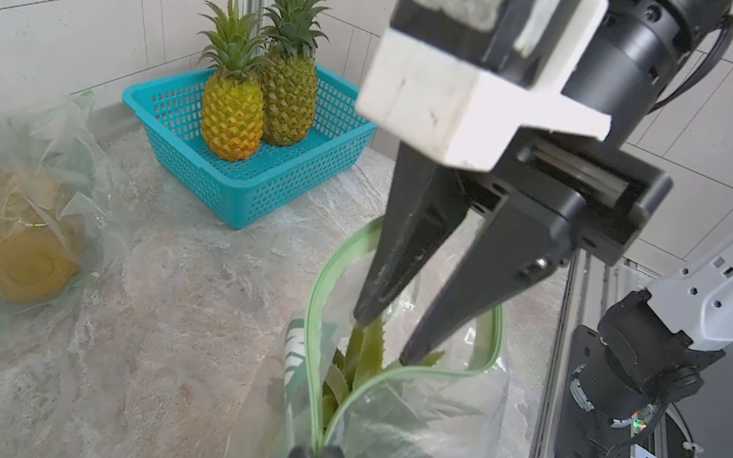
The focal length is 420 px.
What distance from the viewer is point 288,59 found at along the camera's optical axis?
634 mm

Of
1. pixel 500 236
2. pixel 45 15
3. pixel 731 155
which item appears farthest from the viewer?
pixel 731 155

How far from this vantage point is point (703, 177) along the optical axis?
67.5 cm

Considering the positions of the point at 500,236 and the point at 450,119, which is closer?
the point at 450,119

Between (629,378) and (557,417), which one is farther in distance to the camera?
(557,417)

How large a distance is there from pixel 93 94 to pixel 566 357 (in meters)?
0.713

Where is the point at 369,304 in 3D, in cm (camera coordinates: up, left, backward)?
(-3.0, 0.0, -18.4)

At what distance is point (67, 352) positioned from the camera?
389 mm

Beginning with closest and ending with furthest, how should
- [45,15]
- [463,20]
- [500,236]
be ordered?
[463,20]
[500,236]
[45,15]

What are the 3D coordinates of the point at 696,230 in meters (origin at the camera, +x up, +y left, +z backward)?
(-0.002, -0.504, -0.715)

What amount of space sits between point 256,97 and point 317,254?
0.785 feet

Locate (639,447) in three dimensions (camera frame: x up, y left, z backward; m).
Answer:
(-0.223, -0.293, -0.502)

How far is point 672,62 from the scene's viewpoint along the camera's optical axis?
0.590ft

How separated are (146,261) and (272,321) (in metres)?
0.170

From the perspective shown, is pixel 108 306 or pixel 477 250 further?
pixel 108 306

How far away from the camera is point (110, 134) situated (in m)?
0.629

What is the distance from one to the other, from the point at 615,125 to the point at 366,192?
53.5 cm

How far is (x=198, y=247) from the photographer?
52.4cm

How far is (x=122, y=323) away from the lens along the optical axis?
1.399ft

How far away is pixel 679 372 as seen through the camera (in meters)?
0.430

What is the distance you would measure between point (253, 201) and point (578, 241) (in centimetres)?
42.9

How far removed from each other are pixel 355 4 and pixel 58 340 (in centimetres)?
65.9

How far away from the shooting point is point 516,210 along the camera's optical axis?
0.159 meters
